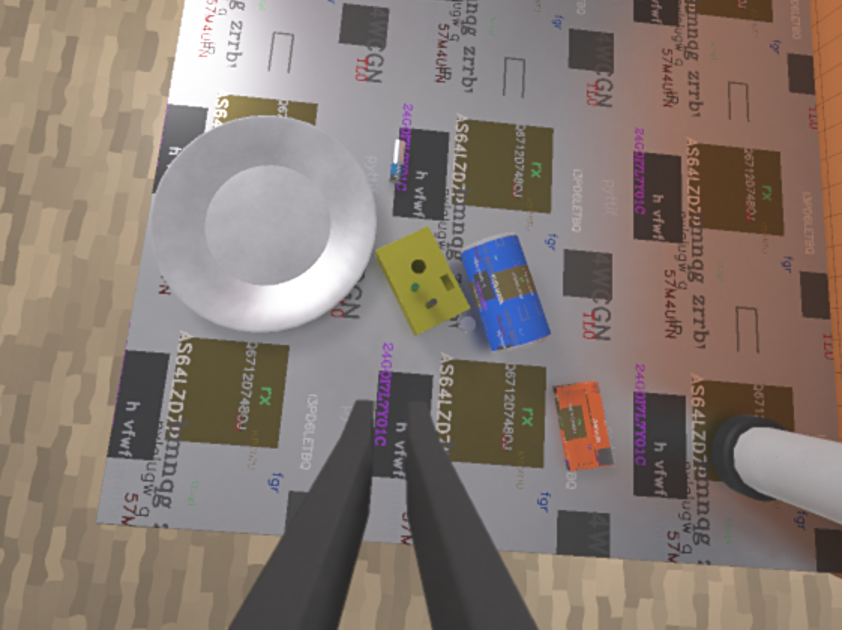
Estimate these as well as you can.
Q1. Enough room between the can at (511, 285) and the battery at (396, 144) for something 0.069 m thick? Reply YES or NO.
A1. YES

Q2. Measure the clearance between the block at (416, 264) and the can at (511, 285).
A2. about 0.010 m

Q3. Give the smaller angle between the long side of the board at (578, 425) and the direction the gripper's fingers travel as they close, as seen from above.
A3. about 81°

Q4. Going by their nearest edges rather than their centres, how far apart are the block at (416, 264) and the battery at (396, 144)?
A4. about 0.067 m

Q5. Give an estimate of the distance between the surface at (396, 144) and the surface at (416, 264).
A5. about 0.147 m

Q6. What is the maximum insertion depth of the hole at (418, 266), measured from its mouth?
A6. about 0.028 m

